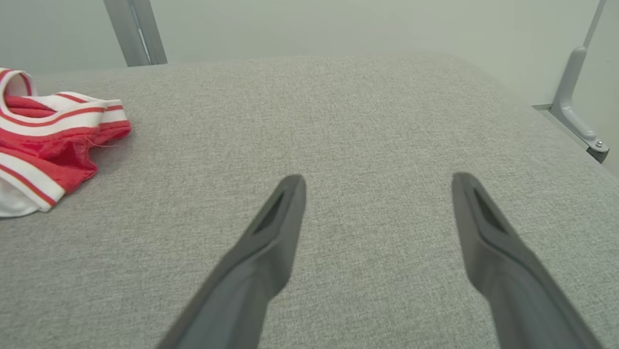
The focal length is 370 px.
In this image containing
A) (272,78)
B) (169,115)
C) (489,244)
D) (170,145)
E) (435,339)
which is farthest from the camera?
(272,78)

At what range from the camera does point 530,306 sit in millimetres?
62

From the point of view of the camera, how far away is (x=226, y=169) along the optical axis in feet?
0.91

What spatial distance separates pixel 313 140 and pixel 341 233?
99 mm

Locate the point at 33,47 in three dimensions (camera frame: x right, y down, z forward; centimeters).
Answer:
(-49.6, -23.0, 70.5)

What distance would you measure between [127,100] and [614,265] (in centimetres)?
41.4

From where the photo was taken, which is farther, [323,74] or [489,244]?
[323,74]

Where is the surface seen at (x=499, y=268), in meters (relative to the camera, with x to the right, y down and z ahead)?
(0.038, 0.019, 0.070)

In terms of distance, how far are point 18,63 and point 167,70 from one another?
18.45 inches

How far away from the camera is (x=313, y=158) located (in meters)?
0.29

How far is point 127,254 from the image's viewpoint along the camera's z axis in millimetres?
226

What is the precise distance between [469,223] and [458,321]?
13.0 cm

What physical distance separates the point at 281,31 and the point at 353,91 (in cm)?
42.7

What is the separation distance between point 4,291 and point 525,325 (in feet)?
0.82

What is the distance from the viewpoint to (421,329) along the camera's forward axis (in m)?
0.19

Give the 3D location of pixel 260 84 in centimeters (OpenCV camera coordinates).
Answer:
(-5.1, -9.4, 38.9)

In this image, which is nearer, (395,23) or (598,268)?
(598,268)

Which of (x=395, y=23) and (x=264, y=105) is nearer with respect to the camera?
(x=264, y=105)

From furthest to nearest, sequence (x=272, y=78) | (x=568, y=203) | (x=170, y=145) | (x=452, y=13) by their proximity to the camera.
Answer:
(x=452, y=13)
(x=272, y=78)
(x=170, y=145)
(x=568, y=203)

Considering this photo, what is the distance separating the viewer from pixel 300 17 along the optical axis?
0.72 metres

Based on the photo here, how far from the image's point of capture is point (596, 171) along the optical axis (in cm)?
27.8

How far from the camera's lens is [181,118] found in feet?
1.09

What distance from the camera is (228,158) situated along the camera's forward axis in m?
0.29
